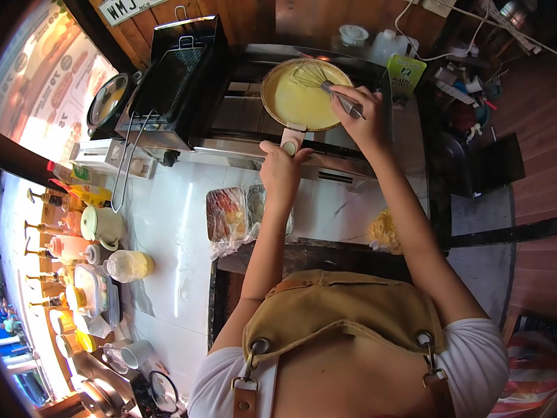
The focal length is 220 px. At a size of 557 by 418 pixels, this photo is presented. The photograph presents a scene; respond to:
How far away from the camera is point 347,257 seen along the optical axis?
0.53m

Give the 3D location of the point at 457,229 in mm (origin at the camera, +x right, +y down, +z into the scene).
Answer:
(1050, 128, 937)

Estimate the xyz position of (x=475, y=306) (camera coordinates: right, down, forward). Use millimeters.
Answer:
(253, 130, 168)

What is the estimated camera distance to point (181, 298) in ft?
1.78

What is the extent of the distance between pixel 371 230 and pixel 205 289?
1.553ft

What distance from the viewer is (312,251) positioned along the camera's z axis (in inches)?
21.14

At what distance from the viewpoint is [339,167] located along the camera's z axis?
0.48 meters

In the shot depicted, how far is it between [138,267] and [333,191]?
57.1cm

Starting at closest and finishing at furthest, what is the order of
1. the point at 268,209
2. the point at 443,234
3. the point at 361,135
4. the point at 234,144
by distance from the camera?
1. the point at 361,135
2. the point at 268,209
3. the point at 234,144
4. the point at 443,234

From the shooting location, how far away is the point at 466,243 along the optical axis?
93.2 centimetres

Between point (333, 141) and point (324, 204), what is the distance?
0.18 metres

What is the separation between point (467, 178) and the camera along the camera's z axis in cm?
91.3

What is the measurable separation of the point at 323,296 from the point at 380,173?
21.6 centimetres

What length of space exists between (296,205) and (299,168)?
201 mm

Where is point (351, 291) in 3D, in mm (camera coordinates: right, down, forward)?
(90, 104, 246)

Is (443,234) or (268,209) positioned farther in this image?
(443,234)

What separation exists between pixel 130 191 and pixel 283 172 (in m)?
0.57

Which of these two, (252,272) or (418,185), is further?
(418,185)

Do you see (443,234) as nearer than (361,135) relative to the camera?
No

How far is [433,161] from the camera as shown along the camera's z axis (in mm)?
527

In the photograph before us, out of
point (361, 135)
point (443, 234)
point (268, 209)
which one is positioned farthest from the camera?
point (443, 234)

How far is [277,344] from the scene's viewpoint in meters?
0.20

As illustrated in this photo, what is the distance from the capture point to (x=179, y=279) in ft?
1.83
